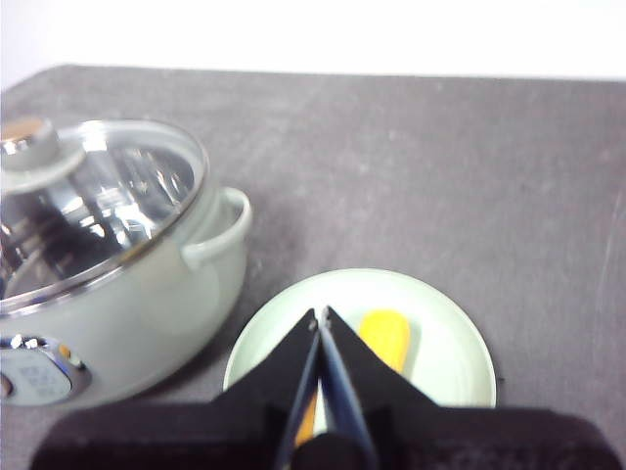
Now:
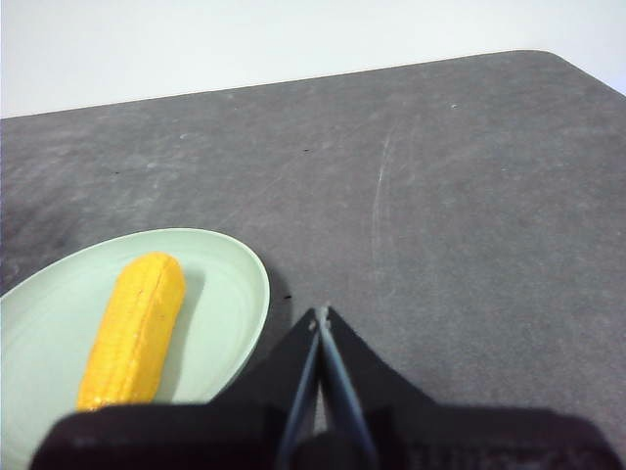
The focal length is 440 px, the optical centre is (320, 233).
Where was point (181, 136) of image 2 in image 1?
[390, 135]
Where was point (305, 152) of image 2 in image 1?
[522, 191]
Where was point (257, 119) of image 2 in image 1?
[469, 129]
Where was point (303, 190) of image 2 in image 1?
[519, 245]
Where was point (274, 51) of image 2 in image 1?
[498, 43]
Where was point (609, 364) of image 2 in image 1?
out of view
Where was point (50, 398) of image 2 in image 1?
hidden
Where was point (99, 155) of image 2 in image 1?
[314, 142]
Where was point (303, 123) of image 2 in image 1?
[521, 147]
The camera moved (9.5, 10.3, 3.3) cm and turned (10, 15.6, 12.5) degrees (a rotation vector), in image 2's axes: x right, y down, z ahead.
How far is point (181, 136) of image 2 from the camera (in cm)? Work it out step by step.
Same point in image 1: (390, 135)
Lens distortion: small
Without the rotation = (390, 135) rotated by (-10, -15.6, -12.5) degrees = (256, 214)
Shift in y = 214 - 136 = 78 px
Pixels from centre = 214 - 233 = -19 px
Depth = (focal length × move down - pixels from centre × move ahead) / shift = (440 × 10.3 - (-19) × 3.3) / 78 = (4532 - (-62.7)) / 78 = 4594.7 / 78 = 58.9 cm
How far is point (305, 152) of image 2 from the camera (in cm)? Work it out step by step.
Same point in image 1: (522, 191)
Lens distortion: small
Without the rotation = (522, 191) rotated by (-10, -15.6, -12.5) degrees = (385, 241)
Shift in y = 241 - 152 = 89 px
Pixels from centre = 241 - 233 = 8 px
Depth = (focal length × move down - pixels from centre × move ahead) / shift = (440 × 10.3 - 8 × 3.3) / 89 = (4532 - 26.4) / 89 = 4505.6 / 89 = 50.6 cm
